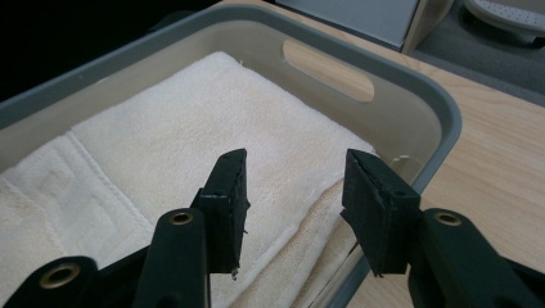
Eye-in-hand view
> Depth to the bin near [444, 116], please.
Around 0.145m.
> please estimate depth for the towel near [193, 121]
About 0.172m.
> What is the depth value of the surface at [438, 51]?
1.308m.
